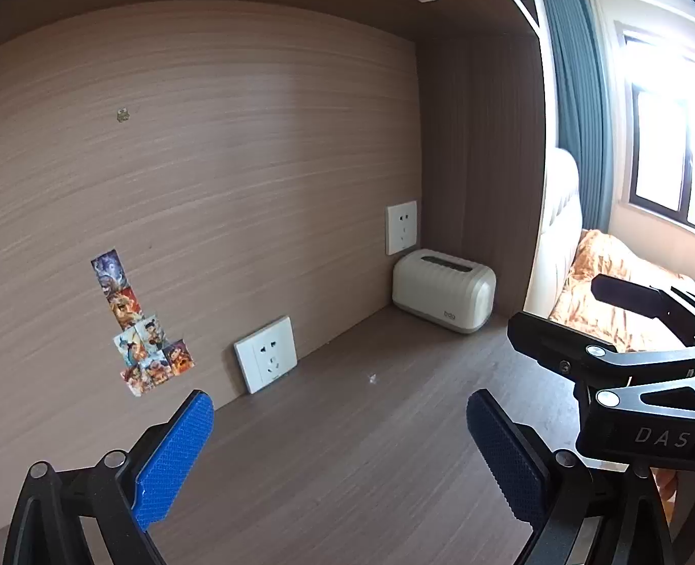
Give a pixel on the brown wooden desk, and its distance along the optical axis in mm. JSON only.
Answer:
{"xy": [336, 478], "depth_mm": 275}

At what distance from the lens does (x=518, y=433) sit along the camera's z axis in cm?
7.5

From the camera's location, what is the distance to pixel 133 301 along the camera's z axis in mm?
256

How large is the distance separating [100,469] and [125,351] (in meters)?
0.261

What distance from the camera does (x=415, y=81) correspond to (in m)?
0.462

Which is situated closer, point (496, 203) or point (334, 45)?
point (334, 45)

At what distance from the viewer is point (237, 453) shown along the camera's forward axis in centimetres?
30.2

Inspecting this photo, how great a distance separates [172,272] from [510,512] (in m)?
0.418

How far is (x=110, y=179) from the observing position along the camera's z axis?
20.9cm

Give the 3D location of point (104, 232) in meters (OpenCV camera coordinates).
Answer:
(-0.219, -0.051, 0.218)

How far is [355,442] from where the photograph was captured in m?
0.317

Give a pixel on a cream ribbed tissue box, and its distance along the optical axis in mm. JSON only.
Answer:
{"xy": [446, 290], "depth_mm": 476}

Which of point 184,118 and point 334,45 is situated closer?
point 184,118

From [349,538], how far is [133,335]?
0.290 m

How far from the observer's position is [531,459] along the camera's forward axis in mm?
63

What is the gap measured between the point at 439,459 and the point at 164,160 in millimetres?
411

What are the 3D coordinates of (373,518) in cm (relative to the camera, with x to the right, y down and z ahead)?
(2.7, 21.9, 23.1)

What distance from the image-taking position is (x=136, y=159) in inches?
8.73

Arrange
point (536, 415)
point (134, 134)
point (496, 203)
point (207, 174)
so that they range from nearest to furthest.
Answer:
1. point (134, 134)
2. point (207, 174)
3. point (536, 415)
4. point (496, 203)
